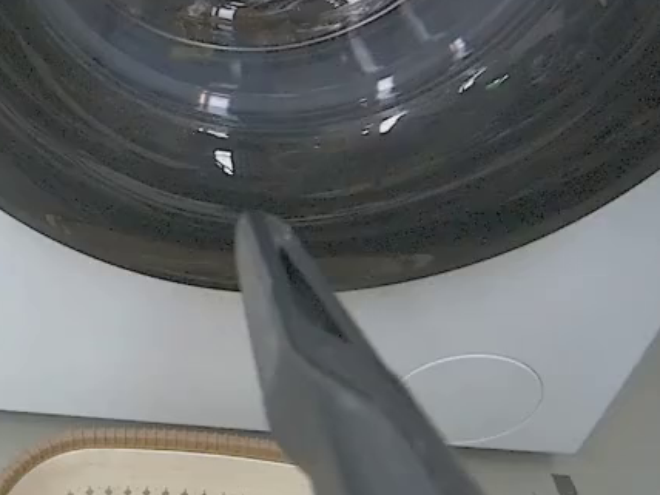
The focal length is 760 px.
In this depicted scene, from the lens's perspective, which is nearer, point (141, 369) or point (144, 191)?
point (144, 191)

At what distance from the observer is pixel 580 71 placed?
41.7 cm

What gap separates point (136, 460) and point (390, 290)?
0.679ft

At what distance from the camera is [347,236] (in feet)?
1.50

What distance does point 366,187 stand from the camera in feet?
1.47

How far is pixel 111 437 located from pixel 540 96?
0.31 metres

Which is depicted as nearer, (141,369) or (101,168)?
(101,168)

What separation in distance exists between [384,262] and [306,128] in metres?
0.09

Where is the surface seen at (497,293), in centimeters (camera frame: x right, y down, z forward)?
(10.7, 3.1, 56.4)

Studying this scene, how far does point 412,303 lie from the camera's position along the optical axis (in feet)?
1.84

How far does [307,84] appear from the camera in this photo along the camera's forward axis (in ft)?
1.52

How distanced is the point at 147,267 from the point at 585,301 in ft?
0.99

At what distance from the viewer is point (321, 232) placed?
0.46 metres

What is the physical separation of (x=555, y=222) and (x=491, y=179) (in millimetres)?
45

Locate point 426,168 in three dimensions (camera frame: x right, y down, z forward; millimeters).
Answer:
(50, -43, 444)

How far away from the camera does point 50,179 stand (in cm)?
41.5

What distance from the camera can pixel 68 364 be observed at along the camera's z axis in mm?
570

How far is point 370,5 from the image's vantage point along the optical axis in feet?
1.48

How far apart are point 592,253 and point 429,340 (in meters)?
0.12

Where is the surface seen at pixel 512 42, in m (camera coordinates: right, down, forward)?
(0.093, -0.109, 0.431)
